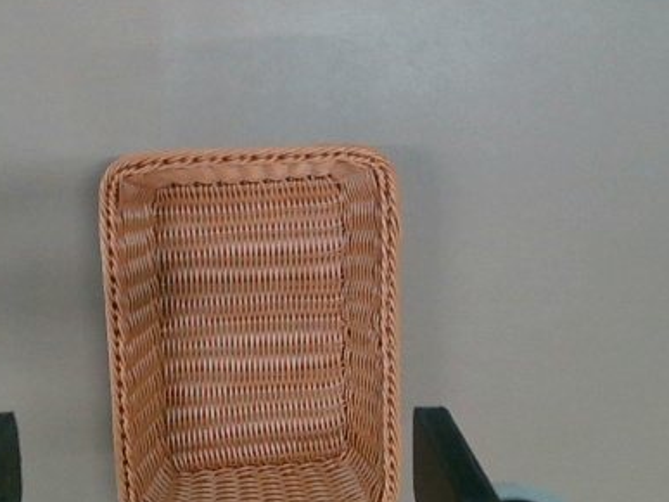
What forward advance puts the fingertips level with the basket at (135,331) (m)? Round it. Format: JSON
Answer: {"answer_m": 0.40}
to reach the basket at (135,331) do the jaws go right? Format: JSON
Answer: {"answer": false}
